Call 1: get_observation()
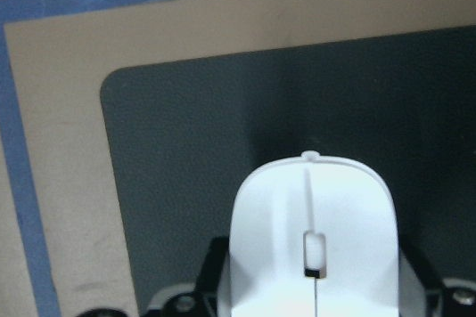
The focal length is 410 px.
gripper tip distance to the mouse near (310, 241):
3 cm
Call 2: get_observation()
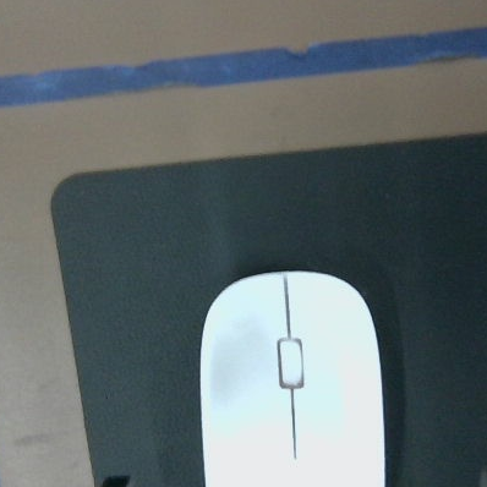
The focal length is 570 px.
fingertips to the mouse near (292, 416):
3 cm
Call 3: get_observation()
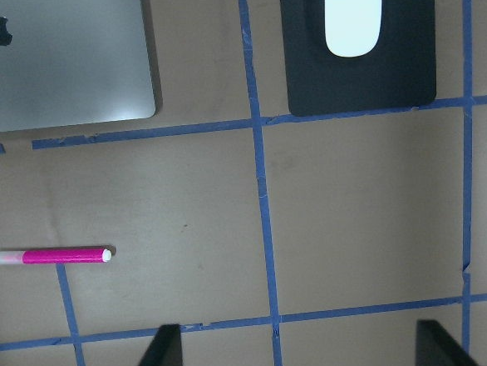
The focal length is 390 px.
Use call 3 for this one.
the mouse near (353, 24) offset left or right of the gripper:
8 cm right
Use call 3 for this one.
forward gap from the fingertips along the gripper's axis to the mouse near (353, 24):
27 cm
